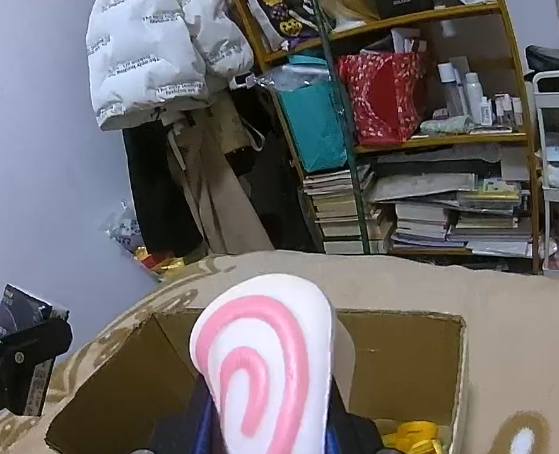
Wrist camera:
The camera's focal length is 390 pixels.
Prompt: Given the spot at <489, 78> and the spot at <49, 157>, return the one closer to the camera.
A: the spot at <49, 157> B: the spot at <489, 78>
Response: B

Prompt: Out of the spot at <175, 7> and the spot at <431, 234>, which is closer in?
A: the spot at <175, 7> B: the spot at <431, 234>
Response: A

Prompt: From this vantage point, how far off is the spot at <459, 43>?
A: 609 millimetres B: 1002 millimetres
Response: B

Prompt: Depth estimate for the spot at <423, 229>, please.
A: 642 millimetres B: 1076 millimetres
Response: B

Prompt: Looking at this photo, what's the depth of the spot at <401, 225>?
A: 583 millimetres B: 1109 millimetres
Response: B

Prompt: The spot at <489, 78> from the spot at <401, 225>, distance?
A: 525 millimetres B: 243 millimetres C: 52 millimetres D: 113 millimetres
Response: A

